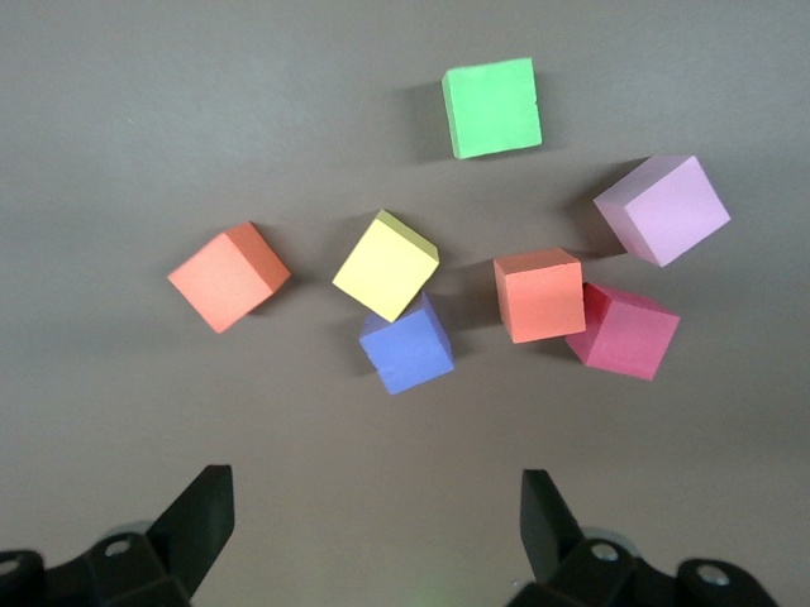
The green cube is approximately 6.2 cm in width.
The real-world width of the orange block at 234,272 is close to 7.9 cm.
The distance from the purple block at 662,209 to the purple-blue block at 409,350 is 22.2 cm.
